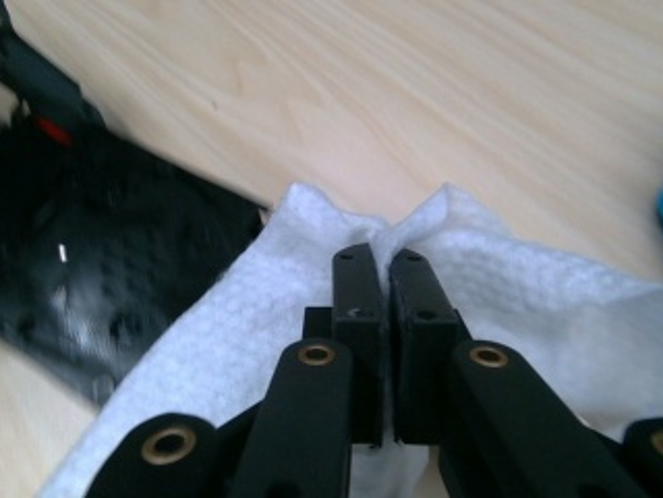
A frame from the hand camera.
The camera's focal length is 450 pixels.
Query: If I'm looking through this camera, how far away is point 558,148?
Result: 18.0 cm, roughly.
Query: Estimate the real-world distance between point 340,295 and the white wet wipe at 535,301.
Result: Straight line: 5.0 cm.
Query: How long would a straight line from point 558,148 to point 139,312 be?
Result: My estimate is 16.5 cm.
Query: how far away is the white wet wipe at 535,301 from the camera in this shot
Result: It's roughly 10.0 cm from the lens.
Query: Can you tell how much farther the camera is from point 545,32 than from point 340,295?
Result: By about 14.2 cm.
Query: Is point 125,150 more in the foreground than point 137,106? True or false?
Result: true
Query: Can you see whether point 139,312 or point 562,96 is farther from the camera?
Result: Point 562,96 is farther.
